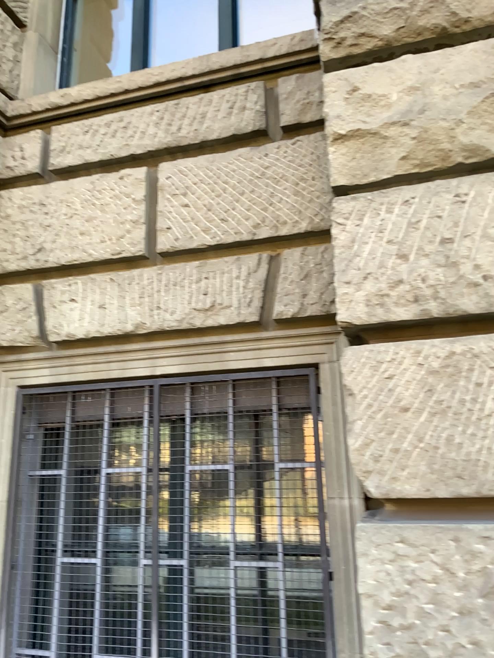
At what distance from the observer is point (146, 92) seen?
262cm

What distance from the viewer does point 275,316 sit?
2.19 meters

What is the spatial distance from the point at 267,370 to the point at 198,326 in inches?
13.4

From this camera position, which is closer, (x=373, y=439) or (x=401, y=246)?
(x=373, y=439)

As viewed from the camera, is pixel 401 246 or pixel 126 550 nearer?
pixel 401 246

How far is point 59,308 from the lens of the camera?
2473mm

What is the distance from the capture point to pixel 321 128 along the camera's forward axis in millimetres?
2348

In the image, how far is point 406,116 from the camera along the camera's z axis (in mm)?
1803

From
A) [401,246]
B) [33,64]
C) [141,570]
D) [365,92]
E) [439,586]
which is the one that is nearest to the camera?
[439,586]

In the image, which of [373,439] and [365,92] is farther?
[365,92]

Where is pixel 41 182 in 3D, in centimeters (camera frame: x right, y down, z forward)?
(-101, -69, 268)

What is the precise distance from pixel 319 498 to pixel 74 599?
3.72ft

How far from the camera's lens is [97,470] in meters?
2.34

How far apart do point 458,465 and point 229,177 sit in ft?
4.92

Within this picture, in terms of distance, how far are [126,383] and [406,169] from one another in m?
1.44

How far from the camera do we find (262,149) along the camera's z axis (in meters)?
2.37

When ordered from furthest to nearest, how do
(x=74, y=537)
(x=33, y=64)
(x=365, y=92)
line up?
1. (x=33, y=64)
2. (x=74, y=537)
3. (x=365, y=92)

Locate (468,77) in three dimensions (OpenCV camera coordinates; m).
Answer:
(0.72, -0.79, 1.77)

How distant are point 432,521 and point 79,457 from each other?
1.55 metres

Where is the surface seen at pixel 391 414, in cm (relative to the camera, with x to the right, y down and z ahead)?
(42, 26, 157)

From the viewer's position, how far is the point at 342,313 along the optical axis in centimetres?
168

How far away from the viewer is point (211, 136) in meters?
2.45

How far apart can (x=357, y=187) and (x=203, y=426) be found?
1163 mm
